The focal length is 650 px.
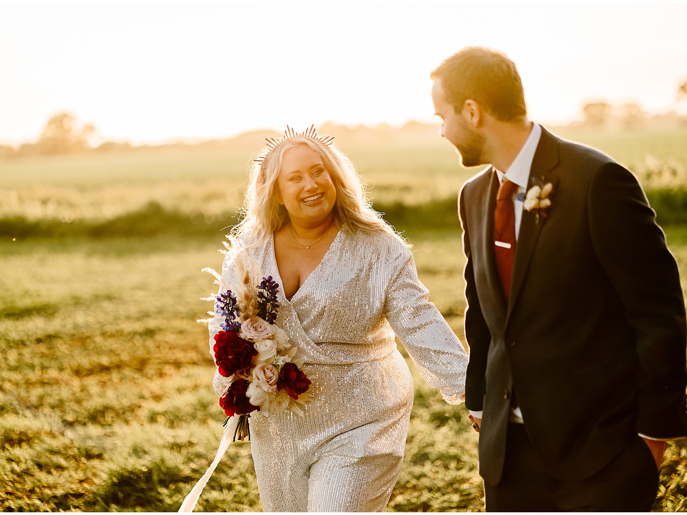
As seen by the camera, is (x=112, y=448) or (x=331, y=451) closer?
(x=331, y=451)

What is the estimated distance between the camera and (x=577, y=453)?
2.27 metres

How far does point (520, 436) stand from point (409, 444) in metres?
3.45

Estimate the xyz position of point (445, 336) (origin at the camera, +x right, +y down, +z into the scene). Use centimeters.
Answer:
(52, 40, 332)

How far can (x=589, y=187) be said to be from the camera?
85.5 inches

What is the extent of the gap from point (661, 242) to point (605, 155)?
1.10ft

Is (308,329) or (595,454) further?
(308,329)

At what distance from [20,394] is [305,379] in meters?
5.60

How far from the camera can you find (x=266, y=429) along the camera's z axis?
3.49m

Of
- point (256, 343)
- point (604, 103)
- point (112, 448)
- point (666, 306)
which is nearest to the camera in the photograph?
point (666, 306)

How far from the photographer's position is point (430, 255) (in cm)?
1523

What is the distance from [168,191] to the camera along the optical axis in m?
24.8

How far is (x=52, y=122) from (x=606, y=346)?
124ft

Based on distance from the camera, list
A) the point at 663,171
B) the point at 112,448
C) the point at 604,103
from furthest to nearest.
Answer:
the point at 604,103
the point at 663,171
the point at 112,448

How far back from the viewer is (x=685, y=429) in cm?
217

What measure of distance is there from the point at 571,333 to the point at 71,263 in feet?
52.9

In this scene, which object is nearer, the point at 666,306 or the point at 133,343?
the point at 666,306

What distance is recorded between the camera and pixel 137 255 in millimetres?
17761

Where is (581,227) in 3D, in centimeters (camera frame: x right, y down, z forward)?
(79, -10, 220)

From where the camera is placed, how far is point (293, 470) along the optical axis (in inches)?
134

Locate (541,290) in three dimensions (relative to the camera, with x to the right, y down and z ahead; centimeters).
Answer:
(69, 11, 227)

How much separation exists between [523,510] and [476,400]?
46cm

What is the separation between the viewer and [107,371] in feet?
27.4
